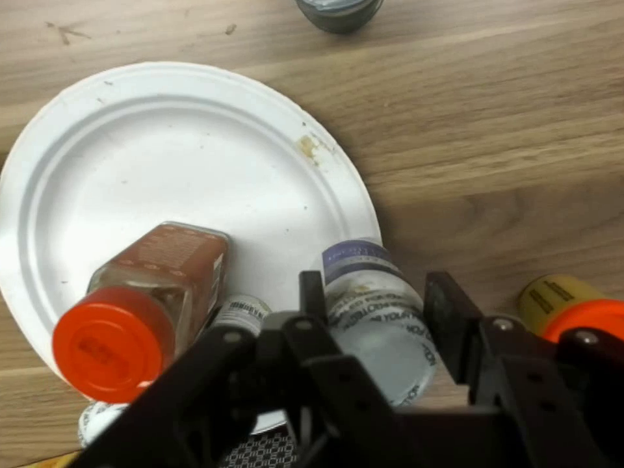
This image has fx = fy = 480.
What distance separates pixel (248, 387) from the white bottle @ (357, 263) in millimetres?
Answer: ~82 mm
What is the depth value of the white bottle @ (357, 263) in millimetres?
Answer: ~185 mm
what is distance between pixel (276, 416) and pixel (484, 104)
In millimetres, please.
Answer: ~206 mm
